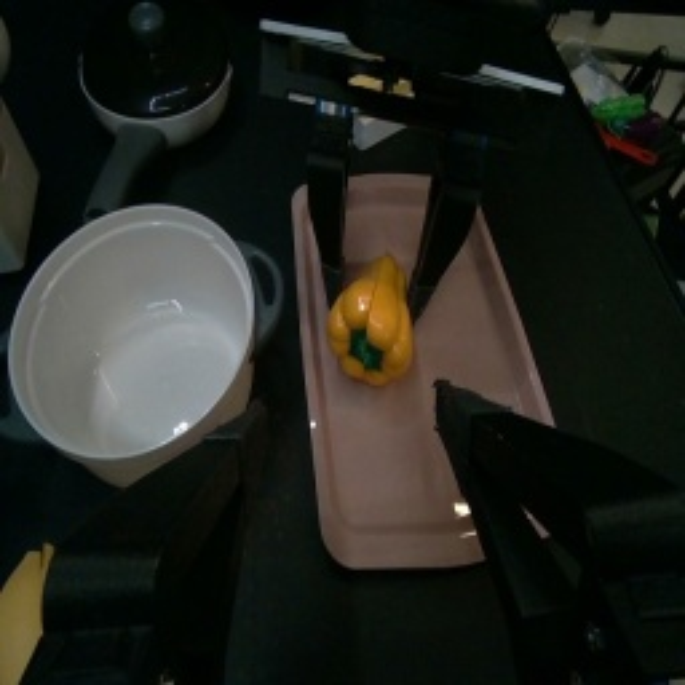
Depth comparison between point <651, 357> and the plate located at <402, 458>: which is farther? Point <651, 357>
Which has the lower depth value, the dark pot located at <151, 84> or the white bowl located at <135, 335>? The white bowl
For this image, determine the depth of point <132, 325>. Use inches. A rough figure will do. 9 in
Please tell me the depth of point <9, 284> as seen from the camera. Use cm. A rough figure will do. 24 cm
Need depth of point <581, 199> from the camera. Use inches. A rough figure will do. 14 in
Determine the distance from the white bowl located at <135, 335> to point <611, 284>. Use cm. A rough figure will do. 34 cm
